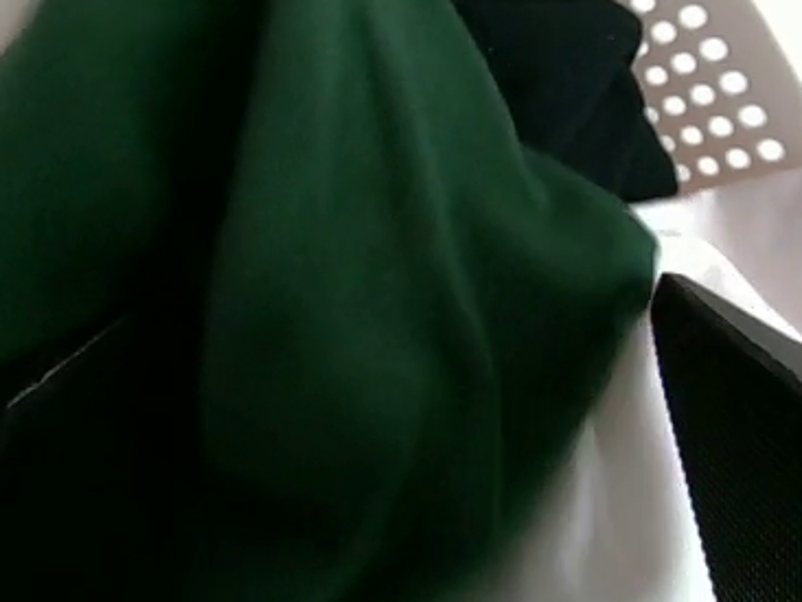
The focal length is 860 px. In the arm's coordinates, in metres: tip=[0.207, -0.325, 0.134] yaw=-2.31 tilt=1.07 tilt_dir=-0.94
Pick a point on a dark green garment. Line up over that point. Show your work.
Dark green garment: pixel (334, 209)
Where the gripper would land: (415, 294)
Error right in the picture ≈ -0.024 m
Error up in the picture ≈ 0.010 m
Picture right, in the arm's axes = (cos(yaw), sin(yaw)) = (cos(-2.31), sin(-2.31)) = (-0.674, -0.739)
Picture up, in the arm's axes = (-sin(yaw), cos(yaw)) = (0.739, -0.674)
Move = error right × picture right + error up × picture up = -0.024 × (-0.674, -0.739) + 0.010 × (0.739, -0.674) = (0.024, 0.011) m
Target = tip + move = (0.207, -0.325) + (0.024, 0.011) = (0.231, -0.314) m
Distance to move = √(0.024² + 0.011²) = 0.026 m
Lined up to begin with (within 0.02 m)? 0.026 ≥ 0.02, so no
